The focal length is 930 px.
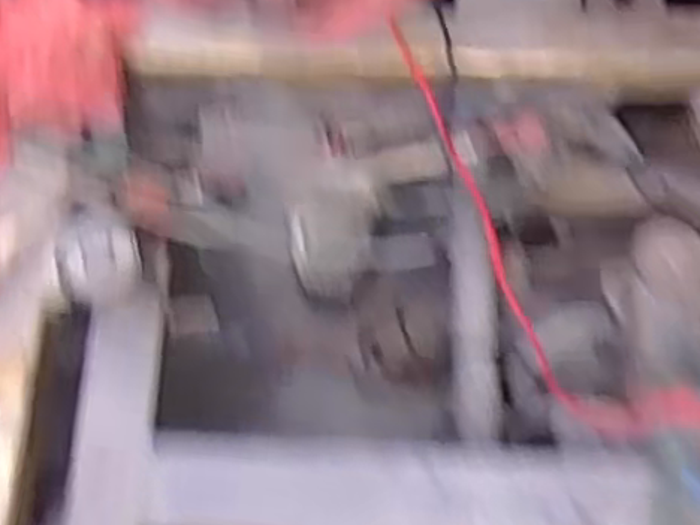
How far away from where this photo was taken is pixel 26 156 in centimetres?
51.8

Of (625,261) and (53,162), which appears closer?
(53,162)

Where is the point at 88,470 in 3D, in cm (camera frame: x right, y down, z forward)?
(-14.3, 11.4, 51.8)

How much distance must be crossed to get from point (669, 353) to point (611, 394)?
0.060m

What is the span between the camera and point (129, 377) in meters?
0.535

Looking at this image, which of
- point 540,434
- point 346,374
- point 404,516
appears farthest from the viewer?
point 346,374

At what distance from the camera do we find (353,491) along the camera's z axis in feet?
1.679

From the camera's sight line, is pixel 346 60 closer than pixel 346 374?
Yes

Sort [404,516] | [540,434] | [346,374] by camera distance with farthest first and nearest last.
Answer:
1. [346,374]
2. [540,434]
3. [404,516]

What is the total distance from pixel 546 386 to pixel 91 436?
272mm

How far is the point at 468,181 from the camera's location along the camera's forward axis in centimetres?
59.5

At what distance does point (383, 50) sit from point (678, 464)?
28.2 centimetres

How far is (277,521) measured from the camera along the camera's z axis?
51.5 cm

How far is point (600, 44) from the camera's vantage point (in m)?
0.544

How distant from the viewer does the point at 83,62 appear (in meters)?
0.519

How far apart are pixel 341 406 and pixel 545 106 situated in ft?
1.455

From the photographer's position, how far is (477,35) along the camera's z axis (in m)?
0.547

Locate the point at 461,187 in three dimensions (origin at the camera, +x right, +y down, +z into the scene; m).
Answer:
(0.072, -0.049, 0.602)

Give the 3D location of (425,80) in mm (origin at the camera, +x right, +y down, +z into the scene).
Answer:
(45, -109, 554)

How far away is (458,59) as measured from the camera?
0.549 metres

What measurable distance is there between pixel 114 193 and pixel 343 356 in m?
0.449

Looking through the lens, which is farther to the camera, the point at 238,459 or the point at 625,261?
the point at 625,261

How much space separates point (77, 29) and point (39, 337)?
0.567 feet
